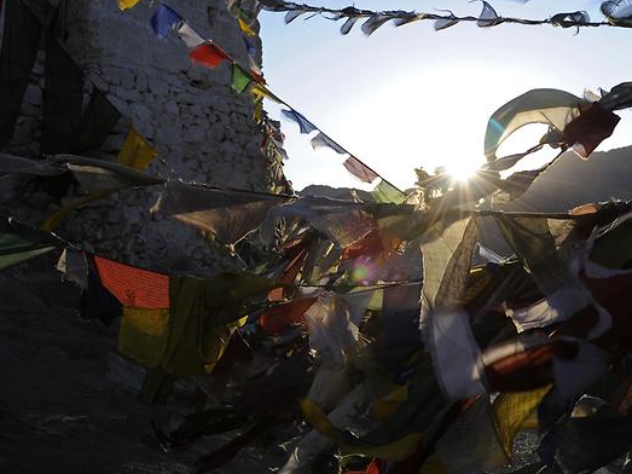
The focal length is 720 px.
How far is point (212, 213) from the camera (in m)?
2.086
